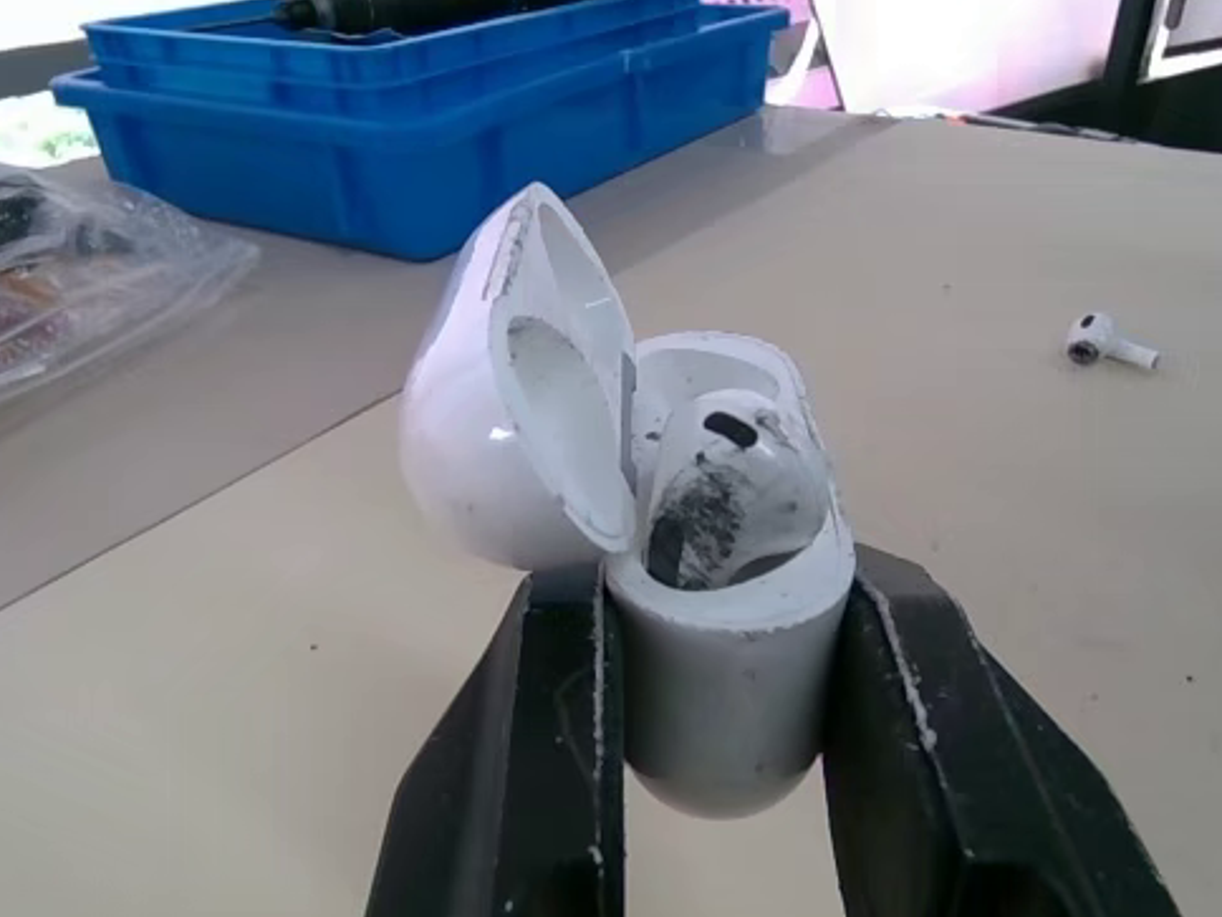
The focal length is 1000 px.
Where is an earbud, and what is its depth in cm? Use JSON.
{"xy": [743, 473], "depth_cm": 7.5}
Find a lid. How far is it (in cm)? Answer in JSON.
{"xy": [518, 395], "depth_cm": 7.2}
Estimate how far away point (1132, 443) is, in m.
0.274
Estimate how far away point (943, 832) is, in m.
0.061
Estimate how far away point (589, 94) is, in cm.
46.7
